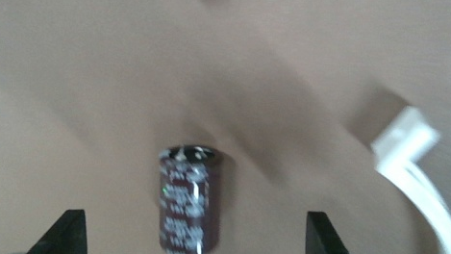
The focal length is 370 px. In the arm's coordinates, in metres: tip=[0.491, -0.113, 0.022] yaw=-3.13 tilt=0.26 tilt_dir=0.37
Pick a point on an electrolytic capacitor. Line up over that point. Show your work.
Electrolytic capacitor: at (189, 199)
Spot straight below the gripper: (197, 228)
Offset right in the picture ≈ -0.003 m
Offset up in the picture ≈ 0.013 m
Picture right, in the arm's axes = (cos(yaw), sin(yaw)) = (cos(-3.13), sin(-3.13)) = (-1.000, -0.012)
Picture up, in the arm's axes = (-sin(yaw), cos(yaw)) = (0.012, -1.000)
Move = offset right · picture right + offset up · picture up = -0.003 · (-1.000, -0.012) + 0.013 · (0.012, -1.000) = (0.003, -0.013) m
Target = tip + move = (0.491, -0.113) + (0.003, -0.013) = (0.494, -0.126) m
Distance to move = √(0.003² + (-0.013)²) = 0.013 m
Lined up before the move (within 0.02 m)? 0.013 < 0.02, so yes
